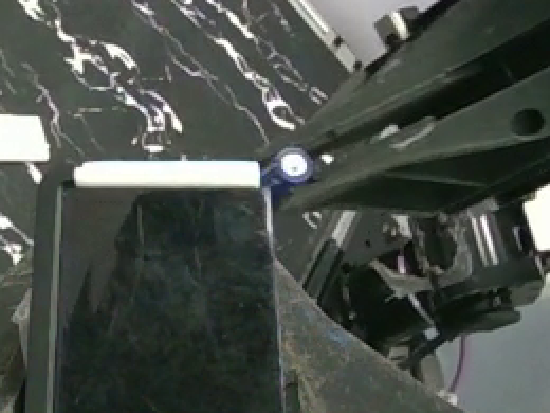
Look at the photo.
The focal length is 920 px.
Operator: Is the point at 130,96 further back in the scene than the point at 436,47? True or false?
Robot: true
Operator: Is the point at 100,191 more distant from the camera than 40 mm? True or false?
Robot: true
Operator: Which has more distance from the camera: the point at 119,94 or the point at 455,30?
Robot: the point at 119,94
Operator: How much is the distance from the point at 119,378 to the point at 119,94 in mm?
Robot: 531 mm
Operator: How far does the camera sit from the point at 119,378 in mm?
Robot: 83 mm
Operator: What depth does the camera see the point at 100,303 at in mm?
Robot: 85 mm
